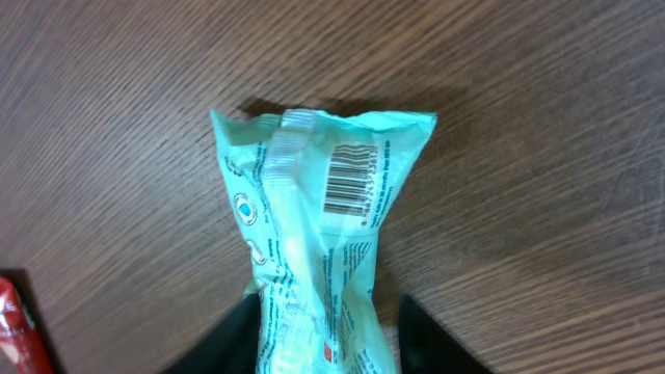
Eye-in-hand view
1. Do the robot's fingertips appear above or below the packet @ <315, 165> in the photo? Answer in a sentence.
The robot's fingertips appear below the packet @ <315, 165> in the photo.
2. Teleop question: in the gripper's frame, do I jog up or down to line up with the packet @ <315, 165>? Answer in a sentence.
To aim directly at the packet @ <315, 165>, the end effector must shift, in its own frame, up.
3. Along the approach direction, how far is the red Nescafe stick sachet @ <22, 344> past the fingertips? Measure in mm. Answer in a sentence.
In the pointing direction, the distance still to close between the jaws and the red Nescafe stick sachet @ <22, 344> is 78 millimeters.
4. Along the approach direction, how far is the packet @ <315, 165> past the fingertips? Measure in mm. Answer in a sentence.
In the pointing direction, the distance still to close between the jaws and the packet @ <315, 165> is 16 millimeters.
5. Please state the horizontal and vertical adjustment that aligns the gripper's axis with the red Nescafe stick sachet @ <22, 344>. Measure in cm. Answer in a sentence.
The in-plane displacement from the gripper axis to the red Nescafe stick sachet @ <22, 344> amounts to 19.4 centimeters left and 10.8 centimeters down.
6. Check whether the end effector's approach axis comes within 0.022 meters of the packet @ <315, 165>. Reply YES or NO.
NO
